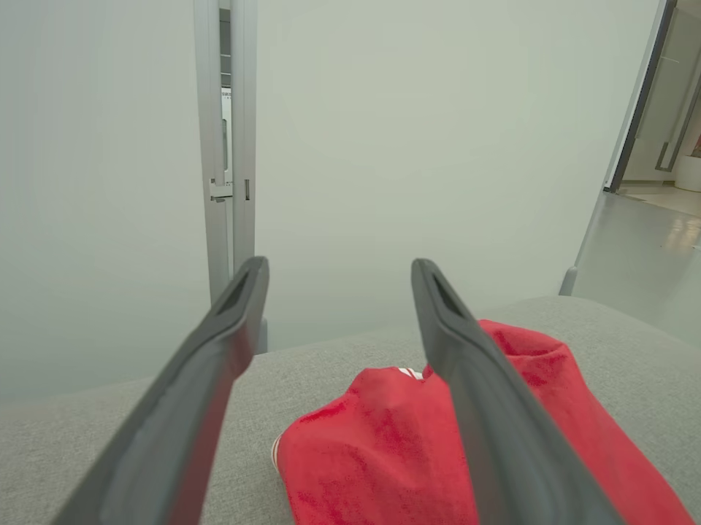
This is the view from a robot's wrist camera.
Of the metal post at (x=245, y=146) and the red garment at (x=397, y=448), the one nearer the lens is the red garment.
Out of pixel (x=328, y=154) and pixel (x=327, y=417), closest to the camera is pixel (x=327, y=417).
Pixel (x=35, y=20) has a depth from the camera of 37.3 cm.
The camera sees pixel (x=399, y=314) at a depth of 84.1 cm.
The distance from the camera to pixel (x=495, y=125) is 74.9 cm.
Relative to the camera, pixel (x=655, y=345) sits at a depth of 49.2 cm.
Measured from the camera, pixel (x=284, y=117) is 55.4 cm away.
